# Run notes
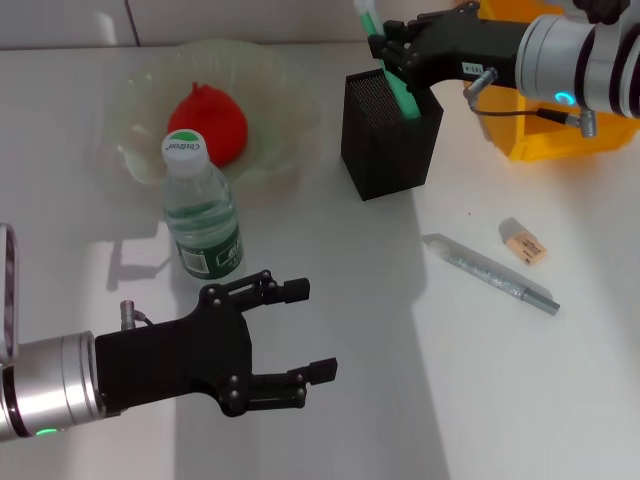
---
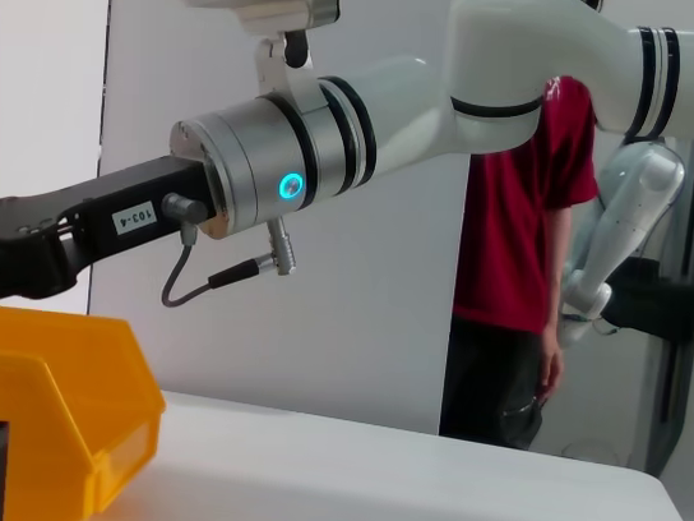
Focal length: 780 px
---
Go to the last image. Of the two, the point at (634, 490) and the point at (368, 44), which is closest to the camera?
the point at (634, 490)
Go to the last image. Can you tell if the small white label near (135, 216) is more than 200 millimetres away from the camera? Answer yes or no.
yes
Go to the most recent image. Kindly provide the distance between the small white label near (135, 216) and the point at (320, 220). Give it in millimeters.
468 millimetres
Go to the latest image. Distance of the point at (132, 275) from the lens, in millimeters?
867 millimetres
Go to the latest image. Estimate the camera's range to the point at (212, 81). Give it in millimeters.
843 millimetres
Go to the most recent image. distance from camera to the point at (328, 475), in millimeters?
639 millimetres
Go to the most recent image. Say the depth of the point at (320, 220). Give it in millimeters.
838 millimetres
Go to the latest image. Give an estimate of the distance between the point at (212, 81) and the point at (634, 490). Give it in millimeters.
580 millimetres
